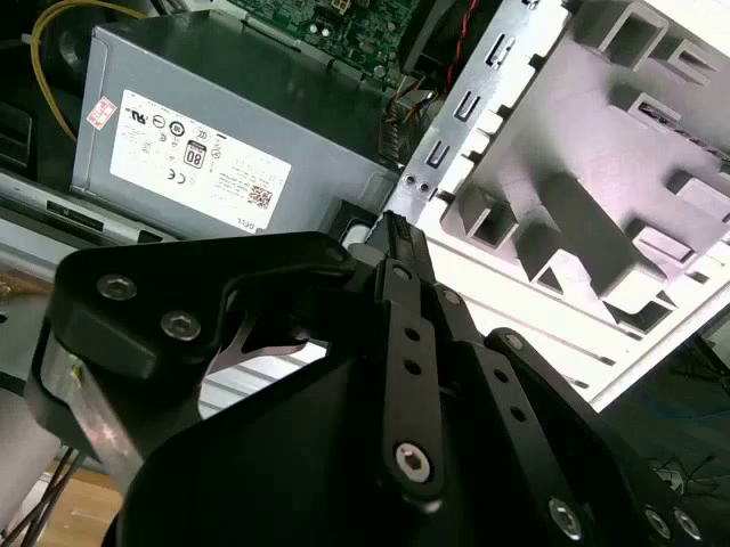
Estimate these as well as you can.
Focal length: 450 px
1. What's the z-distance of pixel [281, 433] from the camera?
2.7in
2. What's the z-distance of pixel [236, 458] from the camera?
2.4in
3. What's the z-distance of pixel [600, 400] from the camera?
19.9in
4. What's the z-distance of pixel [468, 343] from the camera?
4.1in
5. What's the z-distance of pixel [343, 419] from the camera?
3.0in
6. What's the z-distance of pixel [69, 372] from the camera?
3.0in
